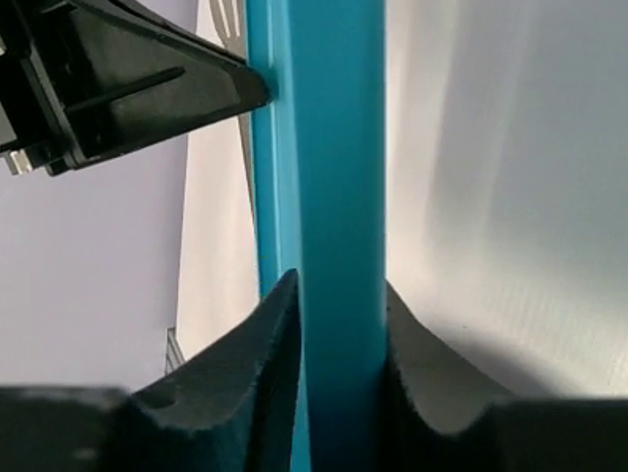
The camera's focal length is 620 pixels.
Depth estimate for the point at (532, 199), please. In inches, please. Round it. 10 in, roughly.
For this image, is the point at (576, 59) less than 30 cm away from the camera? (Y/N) Y.
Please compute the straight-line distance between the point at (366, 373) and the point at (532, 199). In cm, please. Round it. Estimated: 18 cm.
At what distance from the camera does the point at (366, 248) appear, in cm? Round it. The depth is 9 cm.
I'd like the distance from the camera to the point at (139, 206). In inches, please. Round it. Roughly 31 in from the viewpoint.
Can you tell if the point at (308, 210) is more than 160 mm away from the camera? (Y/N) N.
